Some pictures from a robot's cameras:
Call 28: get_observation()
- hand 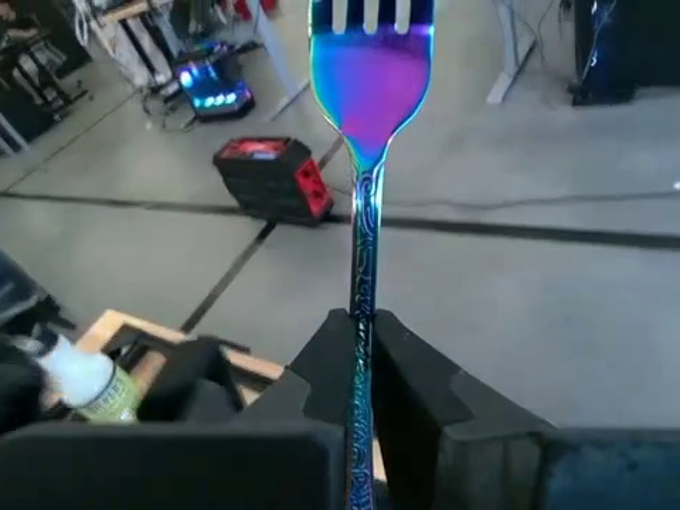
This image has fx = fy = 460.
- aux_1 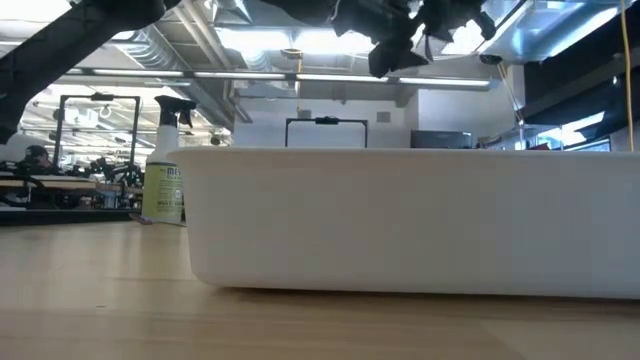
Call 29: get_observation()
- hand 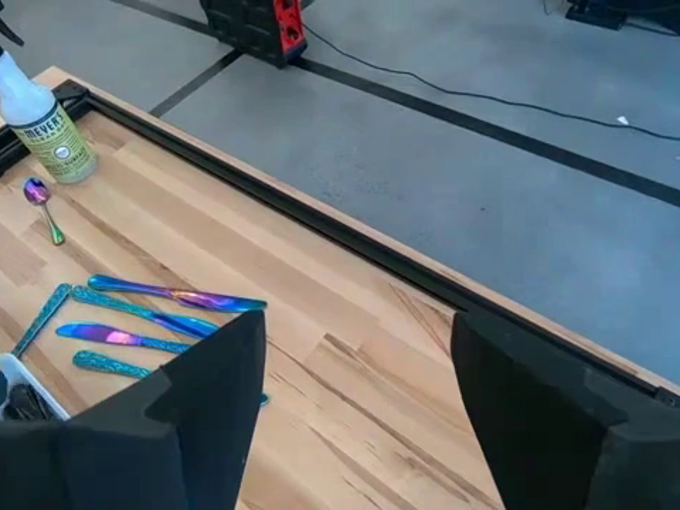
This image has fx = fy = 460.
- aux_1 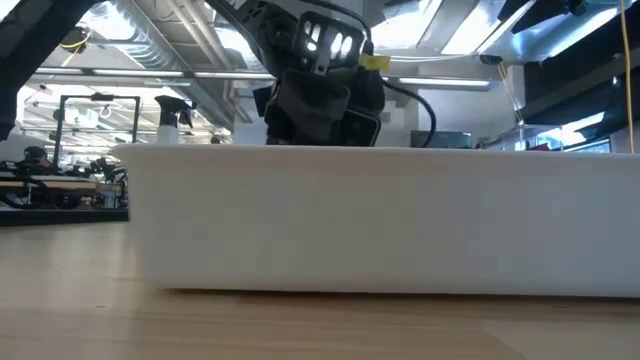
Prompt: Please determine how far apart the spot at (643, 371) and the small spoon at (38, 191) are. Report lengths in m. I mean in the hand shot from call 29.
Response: 0.77 metres

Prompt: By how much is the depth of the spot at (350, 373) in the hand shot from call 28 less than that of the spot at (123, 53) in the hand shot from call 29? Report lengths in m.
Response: 2.11 metres

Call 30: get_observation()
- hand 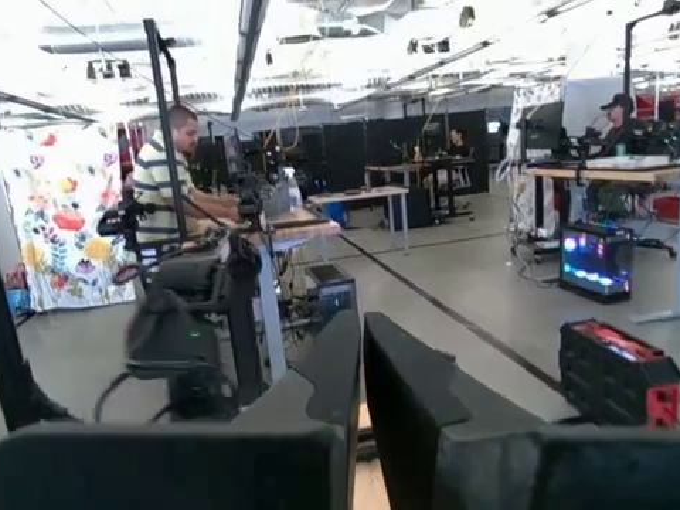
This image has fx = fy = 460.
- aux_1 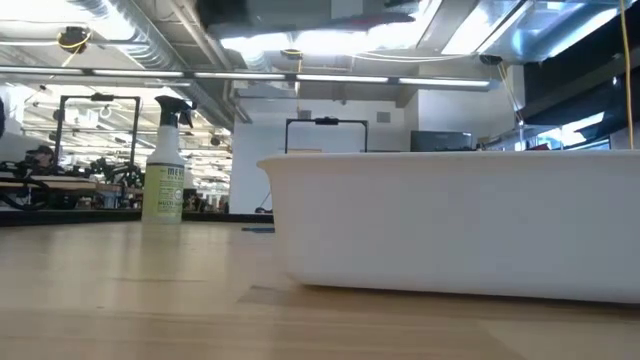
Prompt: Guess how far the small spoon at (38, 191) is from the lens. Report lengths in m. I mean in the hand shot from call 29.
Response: 0.64 metres

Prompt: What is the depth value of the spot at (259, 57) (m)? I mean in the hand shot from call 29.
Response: 2.04 metres

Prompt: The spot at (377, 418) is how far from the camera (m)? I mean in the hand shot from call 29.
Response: 0.44 metres

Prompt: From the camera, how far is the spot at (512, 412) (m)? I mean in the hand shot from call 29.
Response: 0.08 metres

